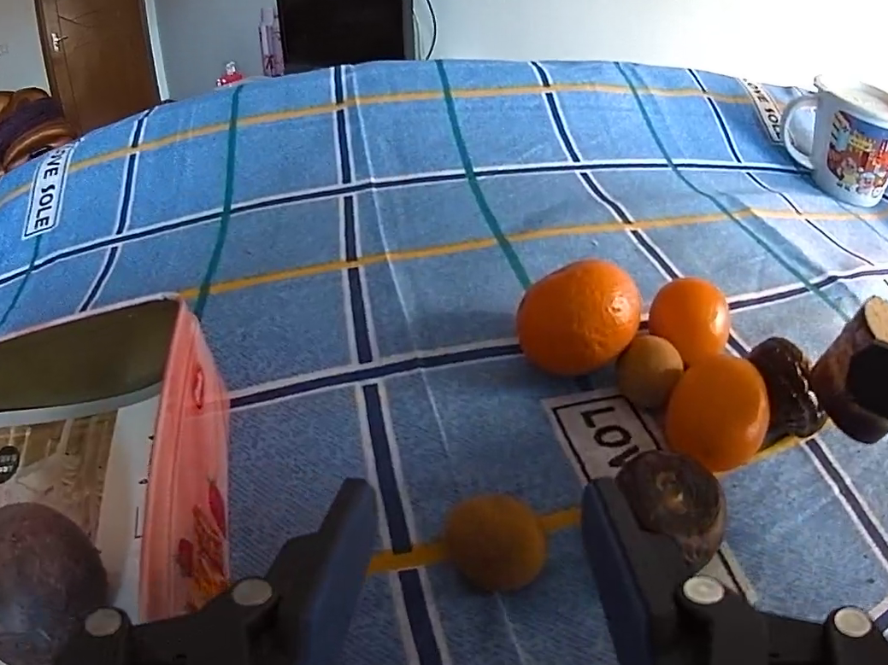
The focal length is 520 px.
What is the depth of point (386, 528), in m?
0.148
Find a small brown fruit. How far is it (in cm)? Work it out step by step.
Location: (496, 540)
Edges: (448, 557), (543, 529)
Span in the image = sqrt((543 - 448)^2 + (557 - 529)^2) = 99 px
Actual span: about 2.6 cm
Distance = focal length * actual span / span in the image = 520 * 2.6 / 99 = 13.7 cm
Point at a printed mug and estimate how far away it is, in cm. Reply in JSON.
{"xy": [861, 124], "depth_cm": 30.1}
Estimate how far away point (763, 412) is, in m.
0.152
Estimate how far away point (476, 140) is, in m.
0.334
